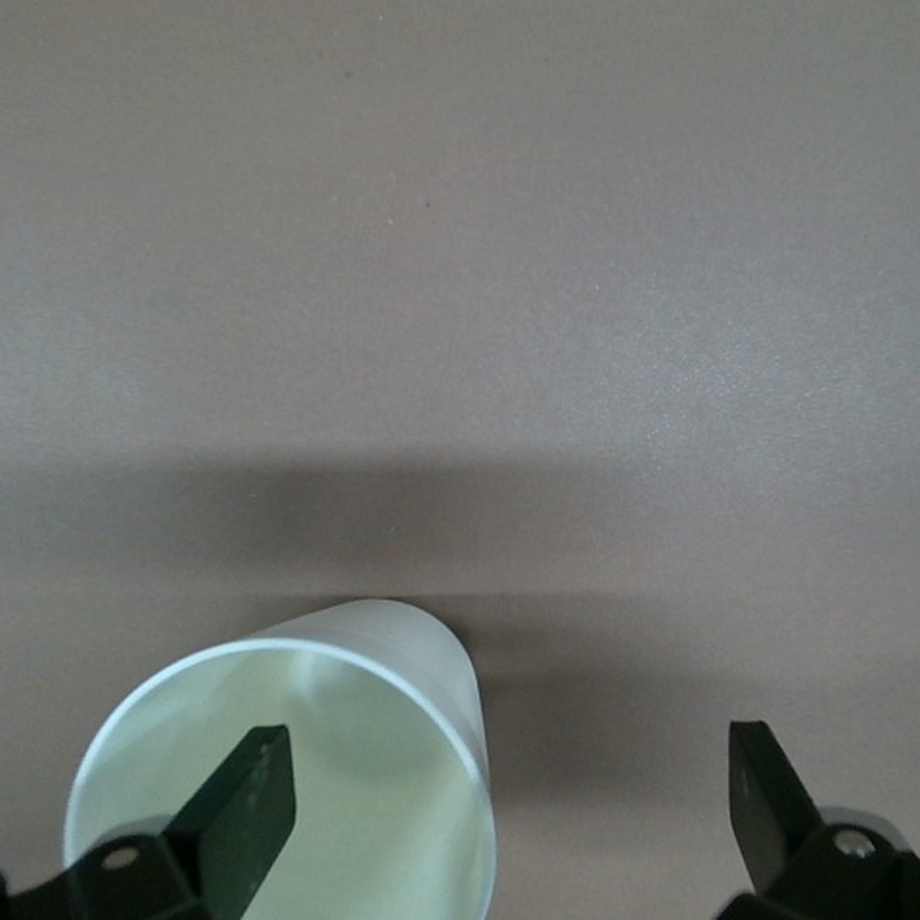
| the white cup @ <390, 809> in-plane TCP correction | Left: 3.7 cm, then down: 4.4 cm |
| TCP advance needed to reach the white cup @ <390, 809> | 4.2 cm |
